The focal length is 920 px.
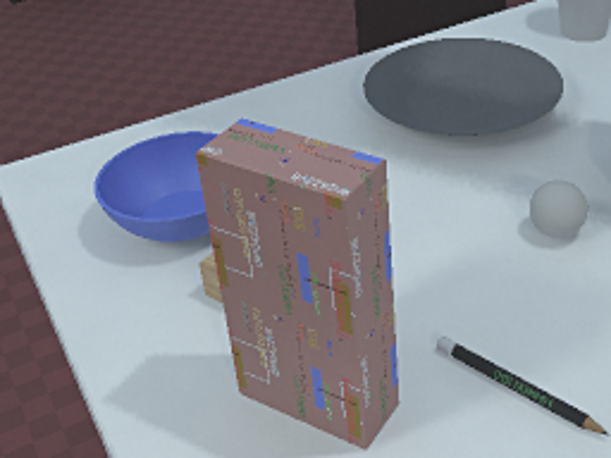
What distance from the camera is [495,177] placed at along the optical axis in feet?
2.265

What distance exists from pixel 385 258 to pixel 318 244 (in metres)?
0.042

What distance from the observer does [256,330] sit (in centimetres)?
50.3

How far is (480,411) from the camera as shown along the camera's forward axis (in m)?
0.519

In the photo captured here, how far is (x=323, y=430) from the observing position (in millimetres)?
520

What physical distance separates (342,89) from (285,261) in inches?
15.42

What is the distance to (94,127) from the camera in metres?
2.266

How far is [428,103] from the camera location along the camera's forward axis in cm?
77.8

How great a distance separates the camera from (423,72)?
0.814 m

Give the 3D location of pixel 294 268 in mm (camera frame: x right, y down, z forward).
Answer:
(-4, 19, 454)

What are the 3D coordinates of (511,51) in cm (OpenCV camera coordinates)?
(18.6, -16.0, 80.8)

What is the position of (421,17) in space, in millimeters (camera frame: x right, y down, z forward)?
(246, -449, 1921)

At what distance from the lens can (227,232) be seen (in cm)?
46.8

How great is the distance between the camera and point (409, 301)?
1.948ft
